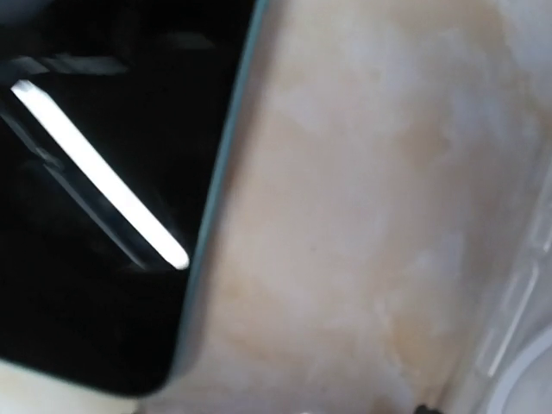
From the point at (495, 226), how far is the point at (53, 248) (centimeters)?
about 10 centimeters
How far away from the viewer does the point at (53, 248) sit (centimeters)?
about 9 centimeters
For this image, determine the depth of the point at (492, 285). Measure in centimeters.
about 9 centimeters
From this vantage point, how far off is the point at (134, 342) (centimeters)?
about 9 centimeters
What's the spatial distance between the point at (546, 329) and the point at (534, 245) (centimeters)?
about 2 centimeters
At what distance from the camera does the point at (190, 25) appear (centimeters)?
about 8 centimeters
